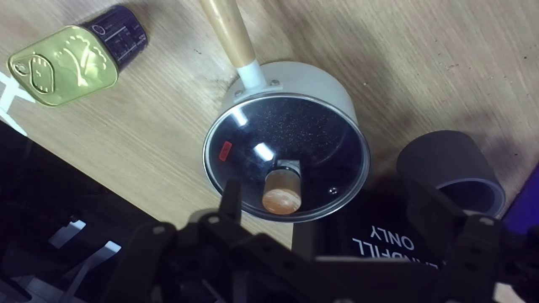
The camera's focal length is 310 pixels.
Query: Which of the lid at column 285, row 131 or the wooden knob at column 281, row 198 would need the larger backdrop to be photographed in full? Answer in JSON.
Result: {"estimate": "the lid"}
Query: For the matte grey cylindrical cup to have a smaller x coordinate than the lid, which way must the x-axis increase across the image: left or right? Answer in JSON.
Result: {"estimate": "left"}
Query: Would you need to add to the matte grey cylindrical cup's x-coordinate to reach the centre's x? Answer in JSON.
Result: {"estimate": "no"}
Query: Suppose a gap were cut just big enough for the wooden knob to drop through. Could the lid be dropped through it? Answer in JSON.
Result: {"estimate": "no"}
